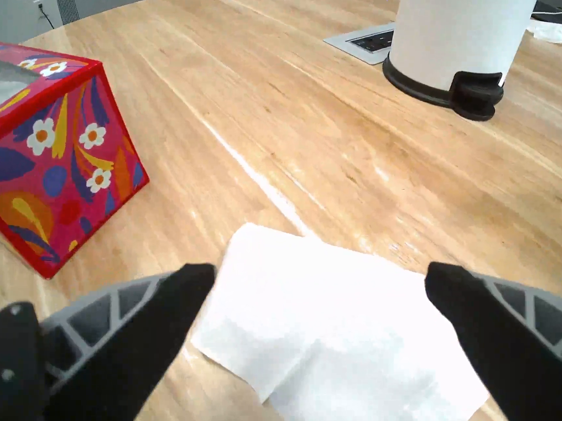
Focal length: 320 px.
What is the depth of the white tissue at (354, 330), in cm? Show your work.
True size ≈ 13.1 cm
Edges: (278, 412), (411, 272)
Size in pixels = √((411 - 278)² + (412 - 272)²) = 193 px
Depth = focal length × true size / size in pixels = 320 × 13.1 / 193 = 21.7 cm
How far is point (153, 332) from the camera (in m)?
0.074
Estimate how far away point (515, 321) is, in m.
0.068
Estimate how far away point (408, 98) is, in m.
0.420
